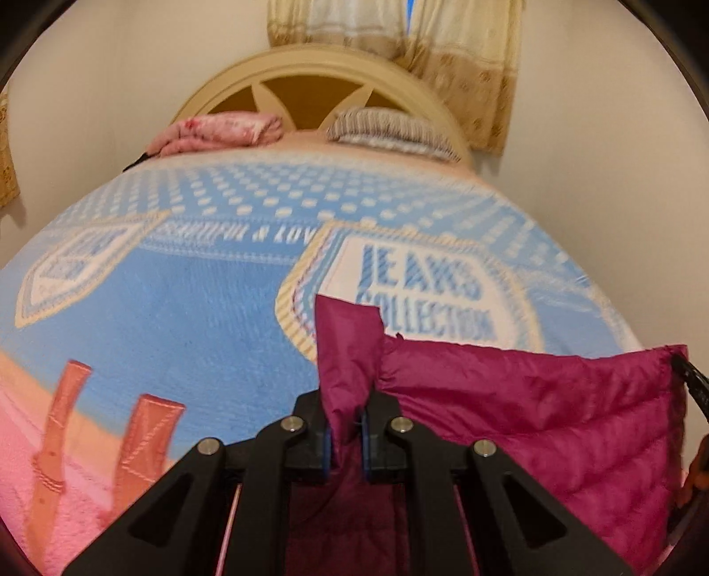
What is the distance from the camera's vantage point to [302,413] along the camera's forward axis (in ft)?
0.268

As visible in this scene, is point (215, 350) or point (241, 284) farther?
point (241, 284)

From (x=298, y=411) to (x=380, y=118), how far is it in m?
1.246

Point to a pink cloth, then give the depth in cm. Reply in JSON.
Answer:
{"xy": [217, 131], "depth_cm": 78.5}

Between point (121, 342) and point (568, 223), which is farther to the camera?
point (568, 223)

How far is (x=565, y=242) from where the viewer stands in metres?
1.202

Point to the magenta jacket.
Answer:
(532, 408)

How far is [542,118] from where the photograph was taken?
1041 mm

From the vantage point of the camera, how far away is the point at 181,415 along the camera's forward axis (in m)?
0.165

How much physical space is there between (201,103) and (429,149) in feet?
4.064

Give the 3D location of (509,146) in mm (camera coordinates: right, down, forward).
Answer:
(973, -934, 1215)

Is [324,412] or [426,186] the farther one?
[426,186]

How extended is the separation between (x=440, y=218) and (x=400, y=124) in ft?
2.584

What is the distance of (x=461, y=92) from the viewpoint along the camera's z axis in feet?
3.354

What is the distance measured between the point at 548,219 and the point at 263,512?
1929mm

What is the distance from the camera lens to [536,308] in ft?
1.037

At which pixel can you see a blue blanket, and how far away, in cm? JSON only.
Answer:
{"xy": [186, 310], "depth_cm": 24.2}

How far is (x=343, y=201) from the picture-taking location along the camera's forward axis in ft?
1.600

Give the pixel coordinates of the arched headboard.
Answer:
(310, 67)

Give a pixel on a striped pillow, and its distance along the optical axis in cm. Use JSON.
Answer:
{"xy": [386, 126], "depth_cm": 98.2}

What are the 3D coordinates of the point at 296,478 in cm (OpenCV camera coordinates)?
(-1.4, 4.9, 6.4)

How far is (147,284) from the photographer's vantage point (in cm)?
26.2
